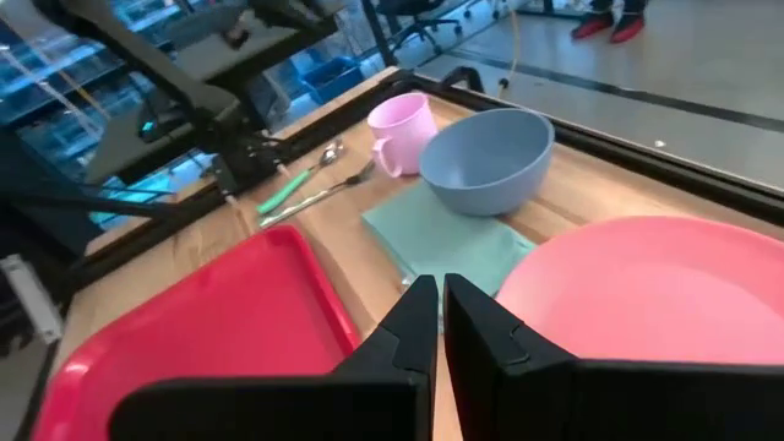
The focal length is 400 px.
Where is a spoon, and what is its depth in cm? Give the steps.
Position in the image: (333, 151)
Edges: (261, 213), (342, 144)
Apparent size = sqrt((342 - 261)^2 + (213 - 144)^2) = 106 px
True size ≈ 19.2 cm
Distance from the camera = focal length * true size / apparent size = 400 * 19.2 / 106 = 72.5 cm
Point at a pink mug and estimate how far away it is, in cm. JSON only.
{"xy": [409, 123], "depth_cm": 50.5}
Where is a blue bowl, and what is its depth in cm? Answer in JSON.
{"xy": [485, 158], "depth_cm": 49.7}
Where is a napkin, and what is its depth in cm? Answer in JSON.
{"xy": [439, 243], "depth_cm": 43.8}
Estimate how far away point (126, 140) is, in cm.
106.8
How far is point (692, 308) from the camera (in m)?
0.296
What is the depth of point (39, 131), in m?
2.917
